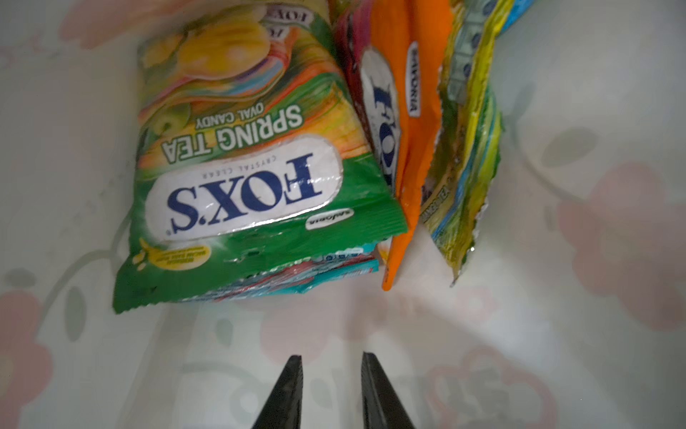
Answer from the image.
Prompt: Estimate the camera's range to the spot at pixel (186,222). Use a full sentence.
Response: From where the picture was taken, the spot at pixel (186,222) is about 11.6 centimeters away.

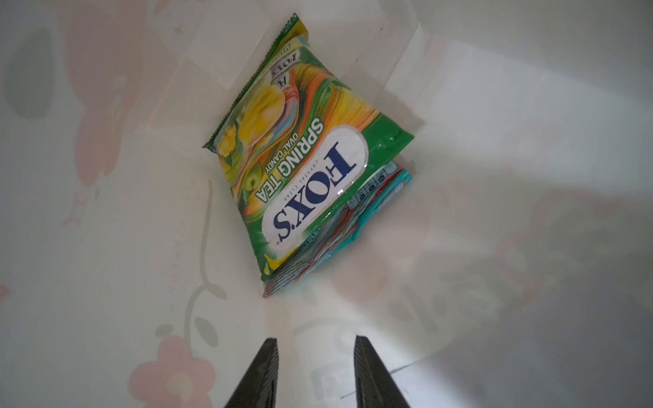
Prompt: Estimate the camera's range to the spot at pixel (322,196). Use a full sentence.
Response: From where the picture was taken, the spot at pixel (322,196) is about 16.3 centimeters away.

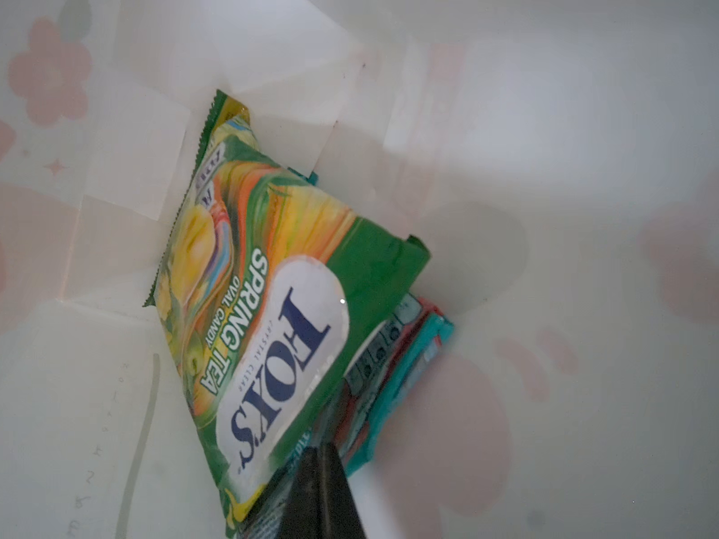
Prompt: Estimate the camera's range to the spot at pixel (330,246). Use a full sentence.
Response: From where the picture was taken, the spot at pixel (330,246) is about 9.3 centimeters away.

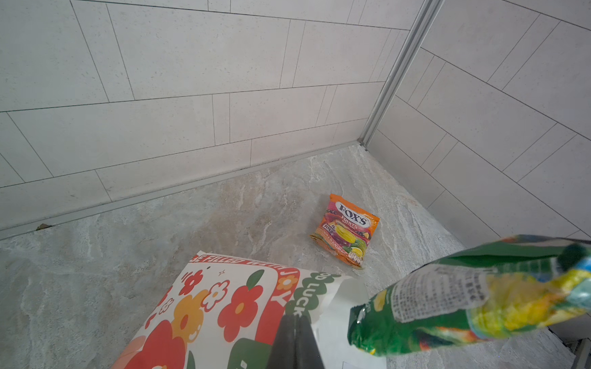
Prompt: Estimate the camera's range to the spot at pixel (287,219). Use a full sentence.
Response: From where the picture was taken, the spot at pixel (287,219) is about 54.6 centimeters away.

